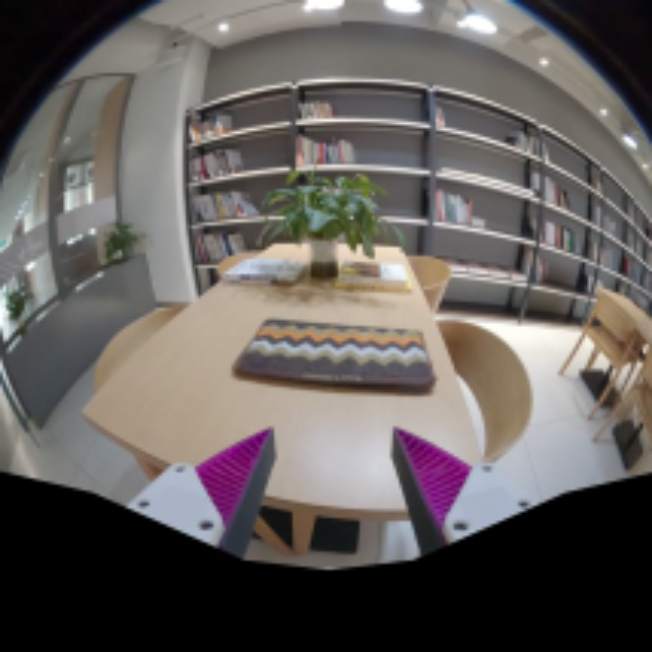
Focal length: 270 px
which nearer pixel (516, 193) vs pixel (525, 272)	Pixel (516, 193)
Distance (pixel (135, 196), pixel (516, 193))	3.58 meters
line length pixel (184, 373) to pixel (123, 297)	2.29 meters
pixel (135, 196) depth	1.94 meters
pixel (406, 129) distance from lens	1.68 meters
